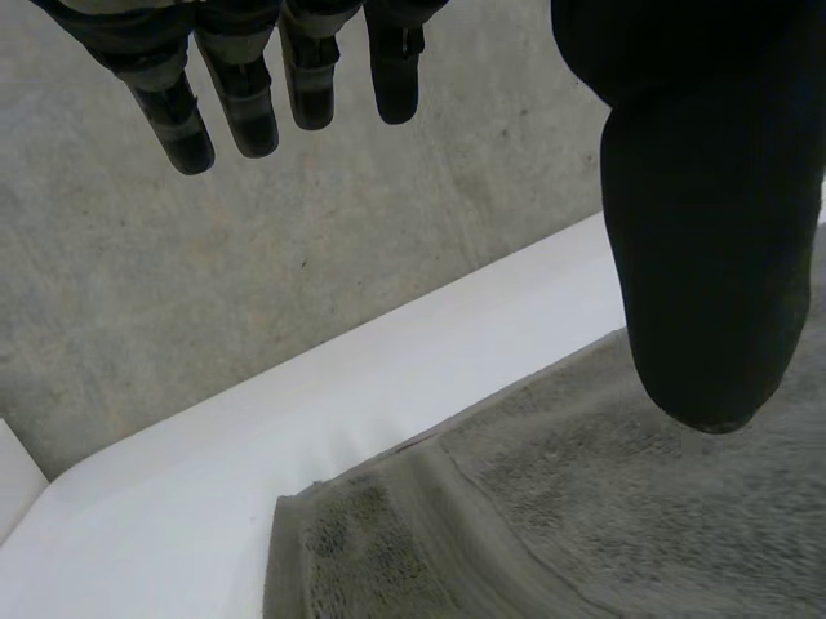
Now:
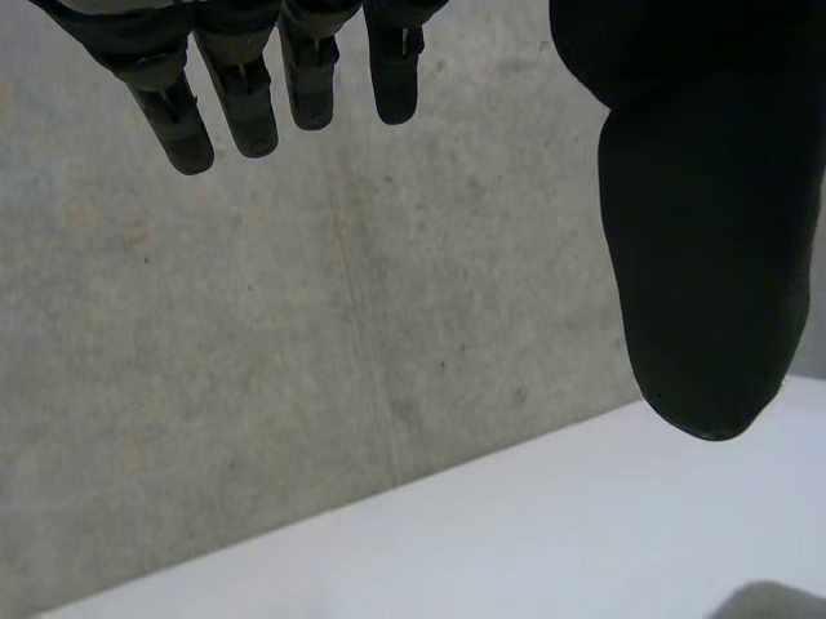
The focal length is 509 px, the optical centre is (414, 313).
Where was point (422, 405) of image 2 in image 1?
[489, 181]
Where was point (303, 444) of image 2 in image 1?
[373, 234]
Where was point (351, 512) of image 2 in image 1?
[434, 297]
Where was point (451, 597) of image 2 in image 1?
[573, 312]
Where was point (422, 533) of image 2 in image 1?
[518, 288]
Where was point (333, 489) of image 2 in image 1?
[411, 279]
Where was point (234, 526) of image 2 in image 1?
[318, 326]
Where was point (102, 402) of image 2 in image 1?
[157, 208]
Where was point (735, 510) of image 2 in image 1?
out of view
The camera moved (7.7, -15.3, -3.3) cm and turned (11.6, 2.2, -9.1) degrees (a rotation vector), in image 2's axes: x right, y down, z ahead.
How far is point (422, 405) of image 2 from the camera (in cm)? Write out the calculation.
Match in image 1: (489, 181)
Lens distortion: small
Corrected for the turn = (489, 181) rotated by (-11.6, -2.2, 9.1) degrees = (479, 298)
Shift in y = 298 - 405 = -107 px
Pixels from centre = 298 - 313 = -15 px
Depth = (focal length · move down - pixels from centre · move ahead) / shift = (509 · (-15.3) - (-15) · (-3.3)) / (-107) = (-7787.7 - 49.5) / (-107) = -7837.2 / (-107) = 73.2 cm
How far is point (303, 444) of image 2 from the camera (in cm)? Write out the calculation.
Match in image 1: (373, 234)
Lens distortion: small
Corrected for the turn = (373, 234) rotated by (-11.6, -2.2, 9.1) degrees = (359, 330)
Shift in y = 330 - 444 = -114 px
Pixels from centre = 330 - 313 = 17 px
Depth = (focal length · move down - pixels from centre · move ahead) / shift = (509 · (-15.3) - 17 · (-3.3)) / (-114) = (-7787.7 - (-56.1)) / (-114) = -7731.6 / (-114) = 67.8 cm
